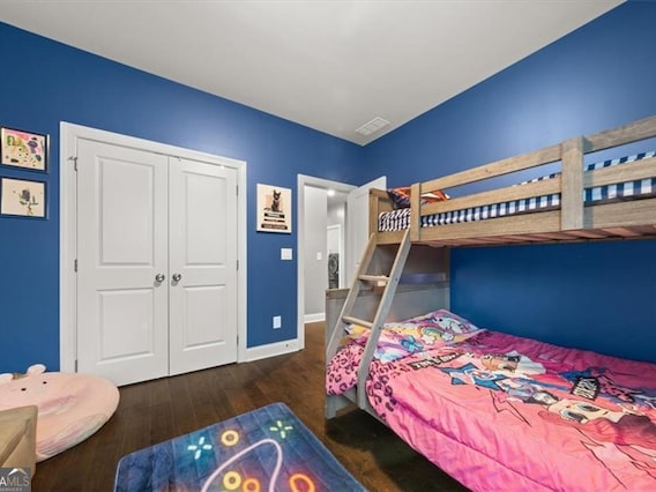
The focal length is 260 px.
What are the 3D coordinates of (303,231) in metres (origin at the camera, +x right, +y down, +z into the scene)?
(-0.31, -0.18, 3.25)

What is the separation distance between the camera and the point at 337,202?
19.5ft

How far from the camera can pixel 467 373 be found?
4.78ft

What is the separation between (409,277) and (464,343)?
661 mm

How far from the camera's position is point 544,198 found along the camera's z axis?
1265mm

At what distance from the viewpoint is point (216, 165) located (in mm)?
2728

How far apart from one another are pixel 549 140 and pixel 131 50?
11.3ft

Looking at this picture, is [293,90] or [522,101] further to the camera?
[293,90]

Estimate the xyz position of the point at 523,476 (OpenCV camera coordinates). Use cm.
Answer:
(67, 79, 90)

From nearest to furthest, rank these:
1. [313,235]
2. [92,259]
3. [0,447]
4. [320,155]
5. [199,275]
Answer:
[0,447], [92,259], [199,275], [320,155], [313,235]

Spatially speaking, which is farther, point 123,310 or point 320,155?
point 320,155

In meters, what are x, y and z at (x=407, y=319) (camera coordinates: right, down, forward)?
(0.70, 0.65, 2.31)

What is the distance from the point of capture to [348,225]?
151 inches

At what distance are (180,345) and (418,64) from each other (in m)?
3.35

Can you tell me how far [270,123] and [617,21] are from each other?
2907 mm

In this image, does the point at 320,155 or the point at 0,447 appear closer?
the point at 0,447

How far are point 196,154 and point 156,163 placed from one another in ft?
1.22

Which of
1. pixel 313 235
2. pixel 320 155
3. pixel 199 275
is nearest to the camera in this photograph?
pixel 199 275

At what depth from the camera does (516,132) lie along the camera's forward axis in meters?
2.24

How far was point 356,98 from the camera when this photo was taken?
9.00 feet

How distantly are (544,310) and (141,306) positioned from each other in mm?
3373

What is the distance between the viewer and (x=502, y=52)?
2.13 meters

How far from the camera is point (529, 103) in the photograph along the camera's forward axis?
2.17 metres
